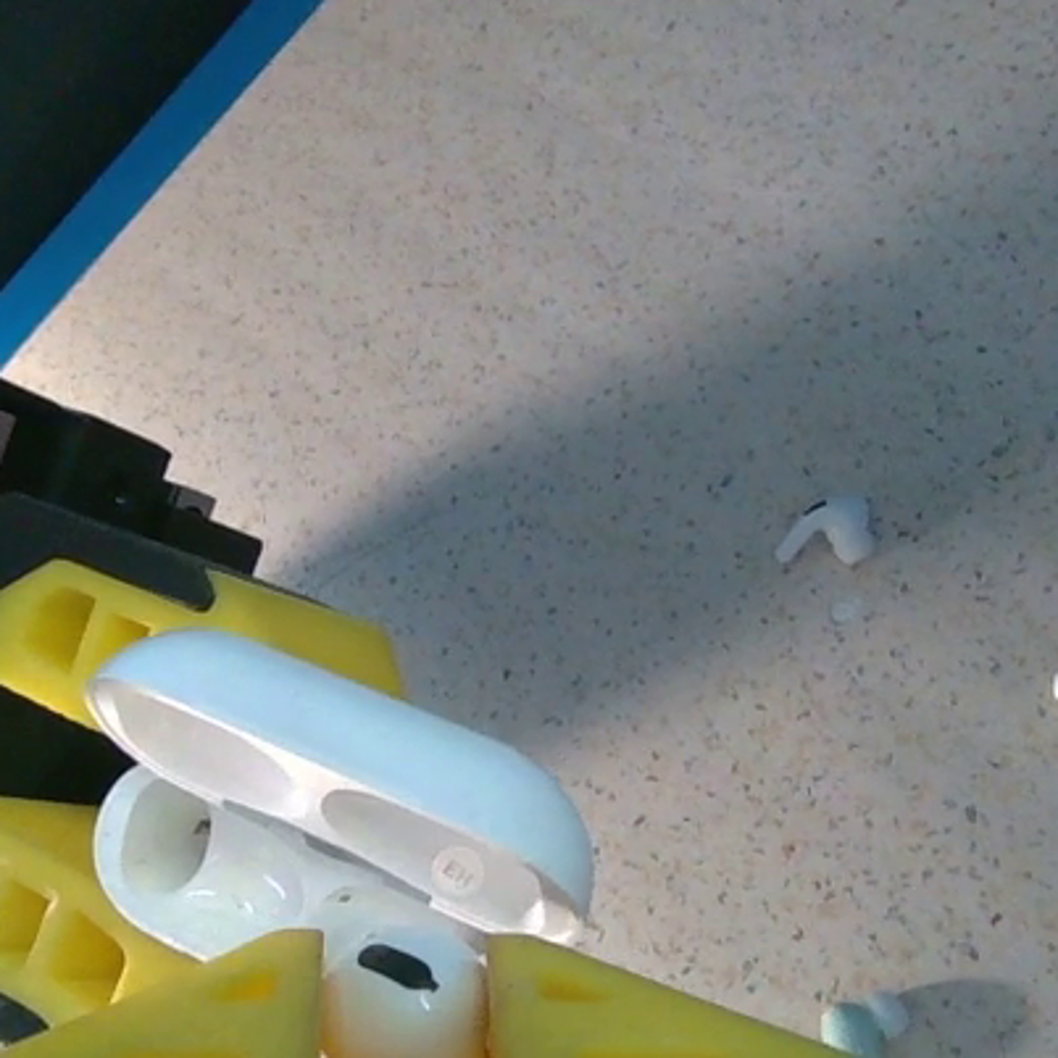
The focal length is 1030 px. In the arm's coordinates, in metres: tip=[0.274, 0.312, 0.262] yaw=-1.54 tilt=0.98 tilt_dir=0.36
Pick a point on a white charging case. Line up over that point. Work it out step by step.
White charging case: pixel (293, 793)
Spot straight below the gripper: (408, 988)
Gap right in the picture ≈ -0.014 m
Gap up in the picture ≈ 0.020 m
Picture right, in the arm's axes = (cos(yaw), sin(yaw)) = (cos(-1.54), sin(-1.54)) = (0.031, -1.000)
Picture up, in the arm's axes = (-sin(yaw), cos(yaw)) = (1.000, 0.031)
Move = gap right × picture right + gap up × picture up = -0.014 × (0.031, -1.000) + 0.020 × (1.000, 0.031) = (0.020, 0.015) m
New position = tip + move = (0.274, 0.312) + (0.020, 0.015) = (0.294, 0.327) m
Length of the move = √(0.020² + 0.015²) = 0.025 m
Lined up before the move (within 0.02 m)? 0.025 ≥ 0.02, so no
